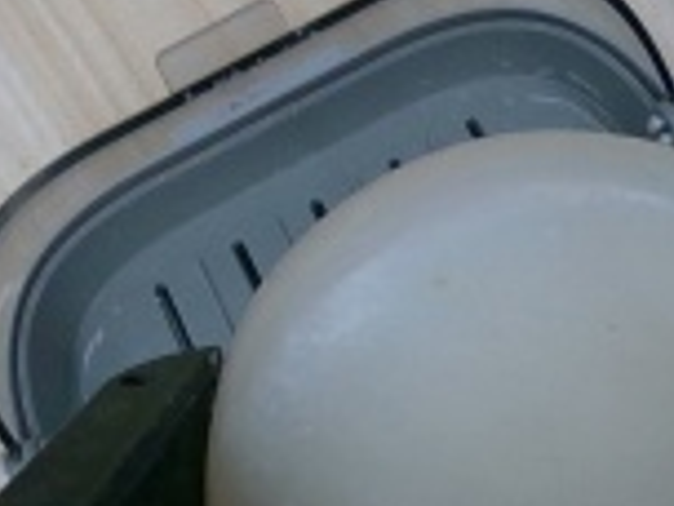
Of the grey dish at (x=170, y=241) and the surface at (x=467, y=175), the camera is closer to the surface at (x=467, y=175).
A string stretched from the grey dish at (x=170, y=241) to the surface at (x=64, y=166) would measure 25 mm.
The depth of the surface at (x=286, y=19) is 208 mm.
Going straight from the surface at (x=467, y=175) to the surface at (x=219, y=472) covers 35 mm.
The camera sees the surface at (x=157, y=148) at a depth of 196 mm.
